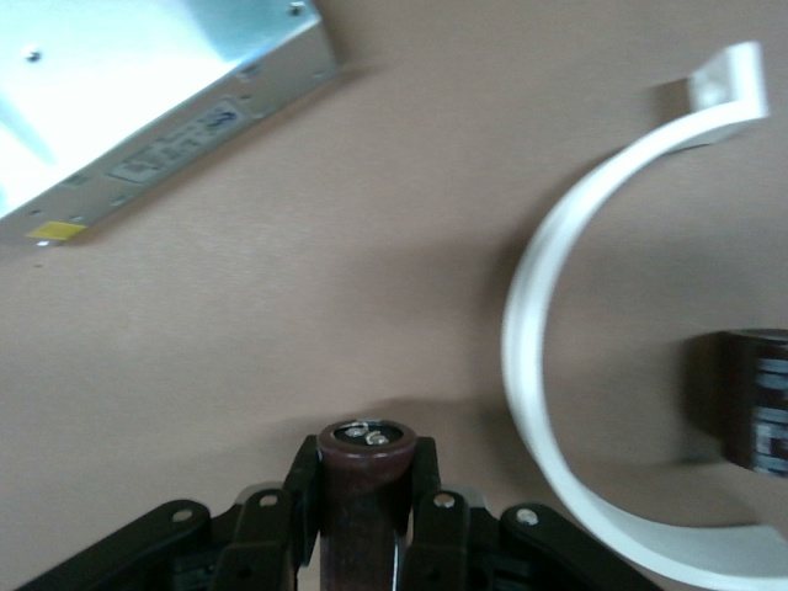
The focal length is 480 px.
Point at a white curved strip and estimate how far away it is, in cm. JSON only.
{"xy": [727, 559], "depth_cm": 17.0}
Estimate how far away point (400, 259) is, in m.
0.18
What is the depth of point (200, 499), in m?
0.19
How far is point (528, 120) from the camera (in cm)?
17.6
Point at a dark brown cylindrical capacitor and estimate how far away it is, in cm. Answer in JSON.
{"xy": [754, 356], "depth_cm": 16.0}
